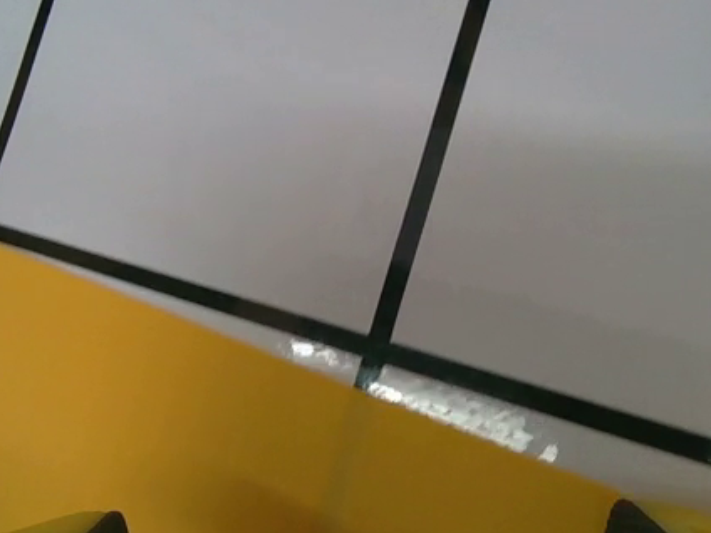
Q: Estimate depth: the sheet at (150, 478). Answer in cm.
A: It's about 12.0 centimeters away.
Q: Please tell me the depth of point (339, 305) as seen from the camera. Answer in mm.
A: I'd say 114 millimeters.
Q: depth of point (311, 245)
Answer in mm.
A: 118 millimeters or so.
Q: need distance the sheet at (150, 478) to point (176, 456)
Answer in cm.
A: Straight line: 0.7 centimeters.
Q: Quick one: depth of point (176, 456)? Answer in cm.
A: Its depth is about 11.9 centimeters.
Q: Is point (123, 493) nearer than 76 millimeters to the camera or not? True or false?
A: false
